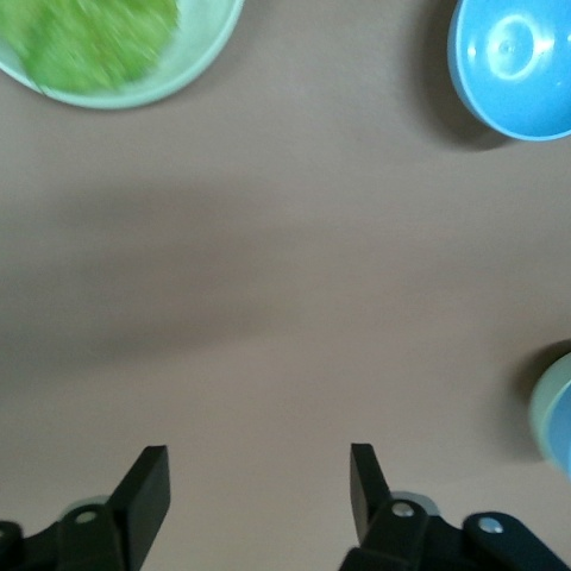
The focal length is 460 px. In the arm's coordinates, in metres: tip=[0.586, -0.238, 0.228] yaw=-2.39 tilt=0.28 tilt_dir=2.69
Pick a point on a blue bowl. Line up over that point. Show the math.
Blue bowl: pixel (538, 66)
Going straight down, the gripper lands at: (247, 270)
Offset right in the image: about 0.225 m
Offset up in the image: about 0.151 m
Image right, in the arm's axes = (cos(yaw), sin(yaw)) = (cos(-2.39), sin(-2.39)) = (-0.731, -0.683)
Image up, in the arm's axes = (-sin(yaw), cos(yaw)) = (0.683, -0.731)
Move = offset right * image right + offset up * image up = 0.225 * (-0.731, -0.683) + 0.151 * (0.683, -0.731) = (-0.061, -0.264) m
Goal = tip + move = (0.586, -0.238) + (-0.061, -0.264) = (0.525, -0.502) m
Distance to move = sqrt((-0.061)^2 + (-0.264)^2) = 0.271 m
Lined up to begin with (within 0.02 m)? 0.271 >= 0.02, so no
